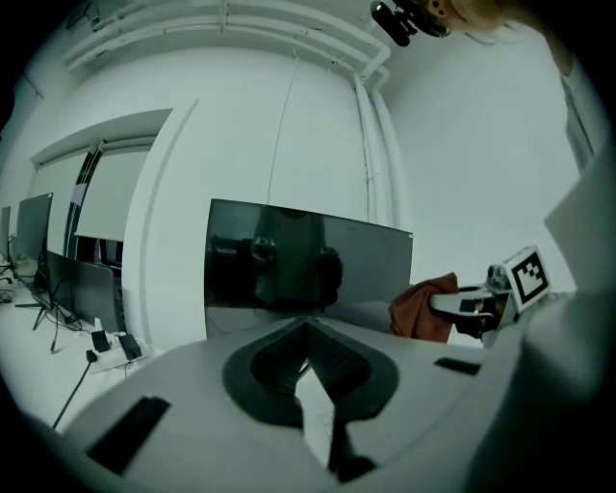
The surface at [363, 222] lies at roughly 386 millimeters from the camera.
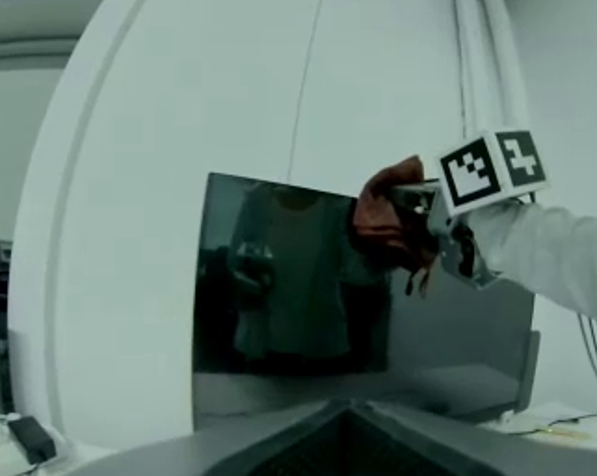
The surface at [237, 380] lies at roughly 336 millimeters from the camera.
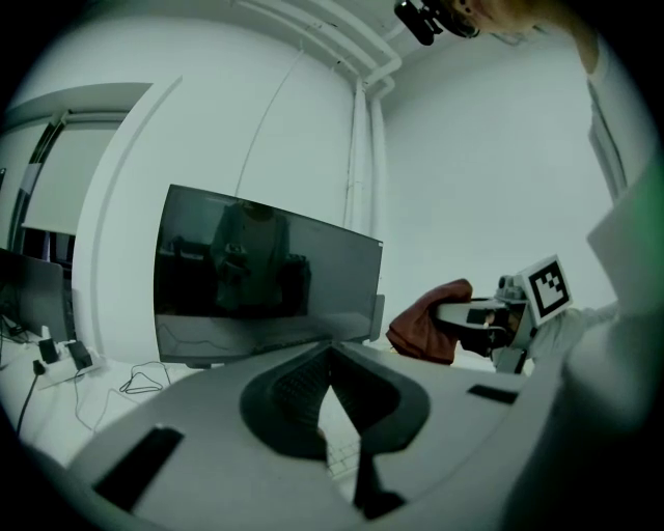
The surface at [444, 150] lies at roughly 724 millimeters from the camera.
